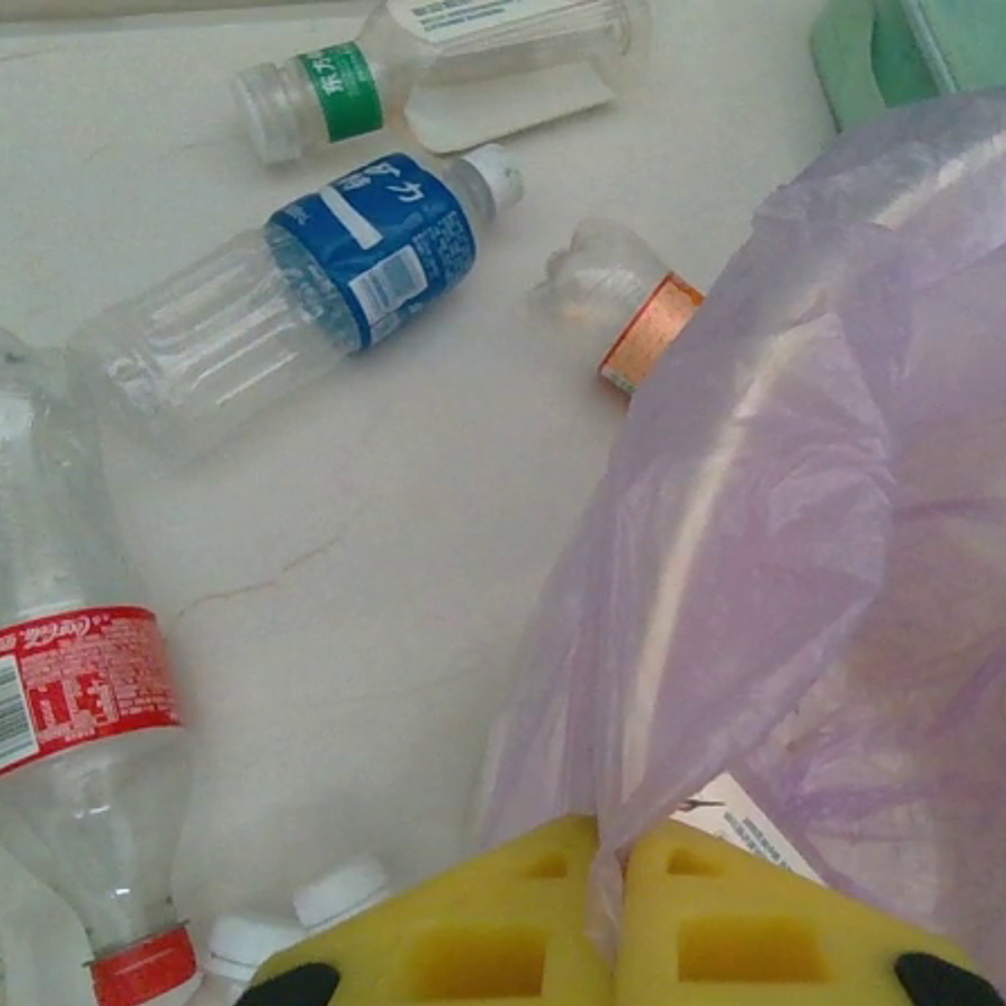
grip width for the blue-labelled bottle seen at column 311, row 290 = 0.063 meters
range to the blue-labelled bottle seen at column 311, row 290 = 0.360 meters
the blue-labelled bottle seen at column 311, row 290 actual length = 0.209 meters
